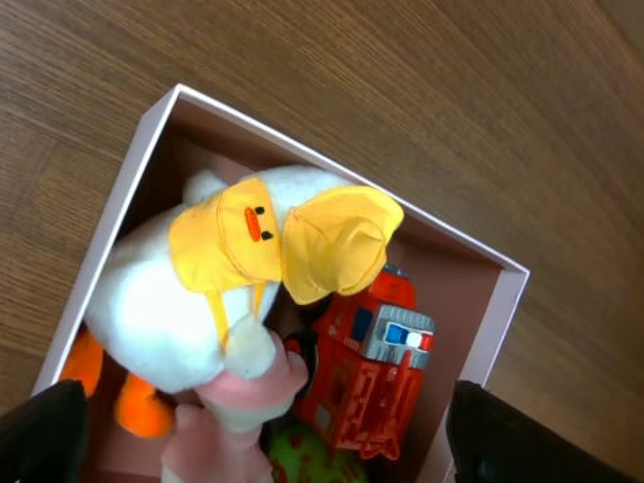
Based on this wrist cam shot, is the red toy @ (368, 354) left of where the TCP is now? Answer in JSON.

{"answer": false}

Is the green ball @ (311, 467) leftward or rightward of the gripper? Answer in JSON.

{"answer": "right"}

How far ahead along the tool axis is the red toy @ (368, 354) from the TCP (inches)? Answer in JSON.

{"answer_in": 3.9}

